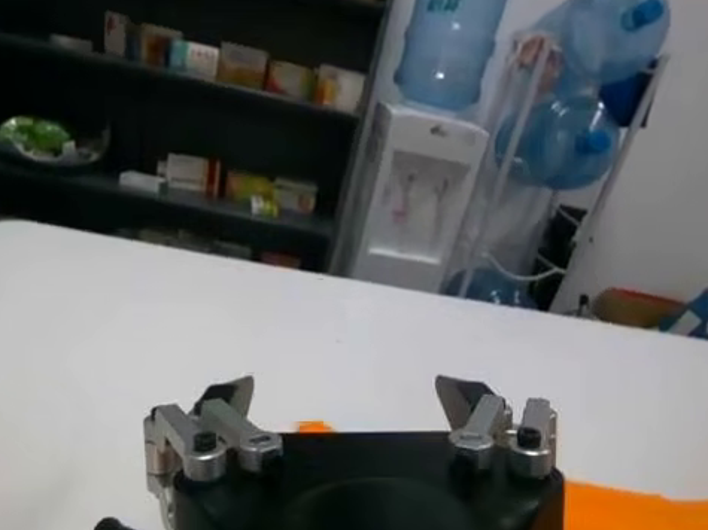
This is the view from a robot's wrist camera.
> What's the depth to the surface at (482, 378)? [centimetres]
40.6 cm
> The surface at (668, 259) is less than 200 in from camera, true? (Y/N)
Y
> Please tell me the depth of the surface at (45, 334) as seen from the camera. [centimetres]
32.4 cm
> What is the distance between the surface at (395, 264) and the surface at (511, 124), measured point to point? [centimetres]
57.1 cm
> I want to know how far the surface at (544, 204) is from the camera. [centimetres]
191.6 cm
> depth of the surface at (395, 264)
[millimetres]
1567 mm
